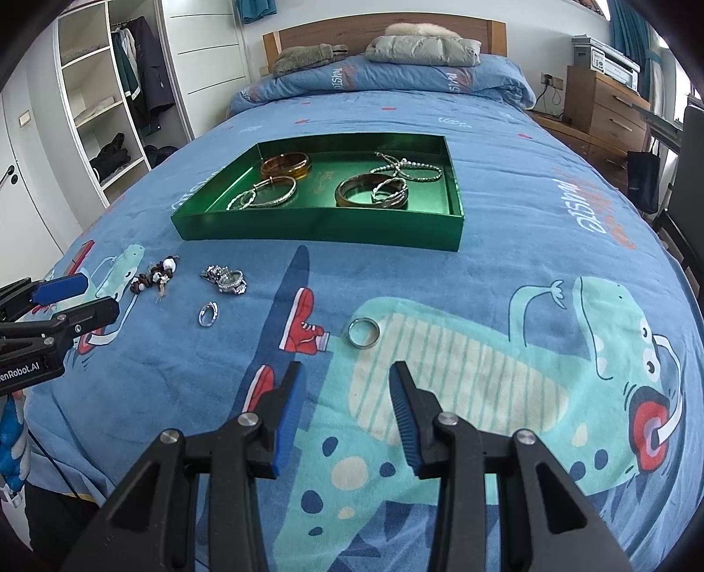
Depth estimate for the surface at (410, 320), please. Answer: 171 mm
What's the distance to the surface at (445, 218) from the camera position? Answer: 187 mm
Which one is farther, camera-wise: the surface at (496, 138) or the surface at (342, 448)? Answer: The surface at (496, 138)
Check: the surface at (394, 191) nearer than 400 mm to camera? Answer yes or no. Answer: Yes
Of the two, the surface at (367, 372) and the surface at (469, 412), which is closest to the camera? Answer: The surface at (469, 412)
